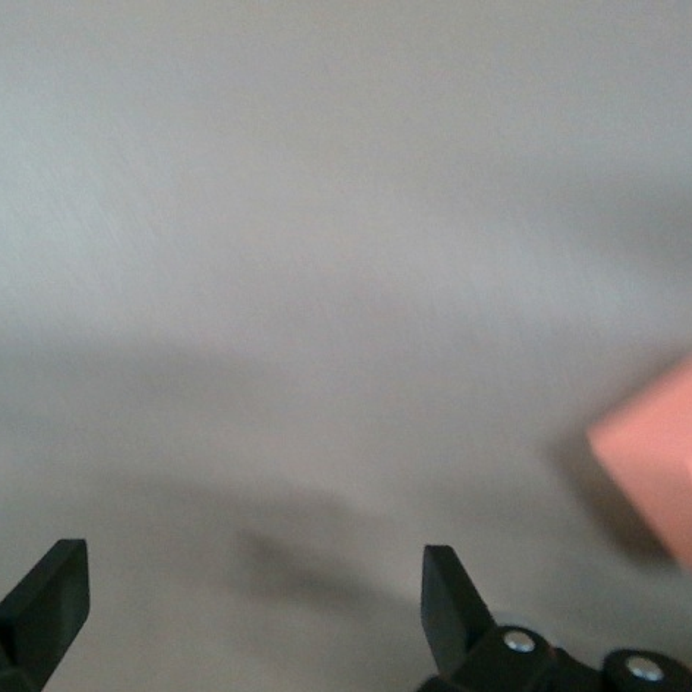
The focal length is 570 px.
### Need the left-right offset of the pink block @ (676,447) wrt the fingertips. Give it in mm. Format: JSON Count left as positive.
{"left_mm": -121}

